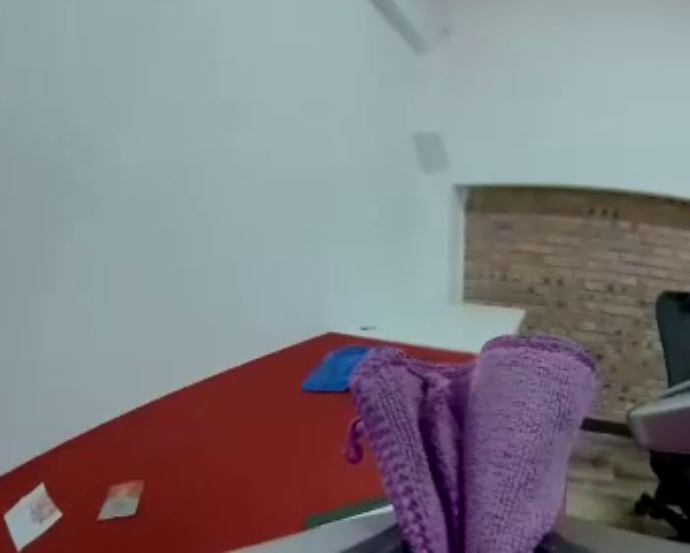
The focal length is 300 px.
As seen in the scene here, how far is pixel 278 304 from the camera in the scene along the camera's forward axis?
3.174 ft

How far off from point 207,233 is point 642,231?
1.960 meters

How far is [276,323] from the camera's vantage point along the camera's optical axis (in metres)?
0.956

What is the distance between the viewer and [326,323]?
113.5cm

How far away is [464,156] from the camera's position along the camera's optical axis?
1.723m

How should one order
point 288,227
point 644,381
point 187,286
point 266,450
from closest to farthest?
point 266,450 < point 187,286 < point 288,227 < point 644,381

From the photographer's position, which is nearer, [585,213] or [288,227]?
[288,227]

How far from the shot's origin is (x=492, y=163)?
161.4cm

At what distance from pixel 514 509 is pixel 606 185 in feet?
5.926

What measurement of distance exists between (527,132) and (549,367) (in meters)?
1.879

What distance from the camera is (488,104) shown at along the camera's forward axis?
1.621 m

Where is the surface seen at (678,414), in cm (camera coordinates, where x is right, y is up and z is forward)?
(16.1, -6.2, 7.9)

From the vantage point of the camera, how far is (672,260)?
1.066 metres

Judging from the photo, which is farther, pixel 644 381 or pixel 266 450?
pixel 644 381

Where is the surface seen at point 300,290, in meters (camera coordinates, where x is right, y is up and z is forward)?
(-0.143, -0.044, 1.037)

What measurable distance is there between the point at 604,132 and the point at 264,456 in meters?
1.949

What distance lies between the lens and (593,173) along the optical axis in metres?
1.257
